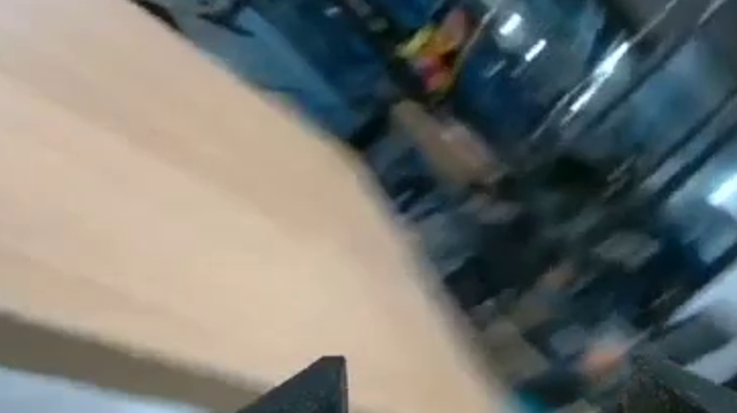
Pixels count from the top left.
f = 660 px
From the lens, the point at 562,94 is about 13.6 ft away.
Relative to the camera, the point at 373,94 sits at a depth of 14.3 ft.
The point at 265,13 appears at a camera distance of 14.6 ft.
Out of the point at 149,357 and the point at 336,411, closest to the camera is the point at 336,411.
The range from the camera to the point at 172,53 is 0.9 ft.
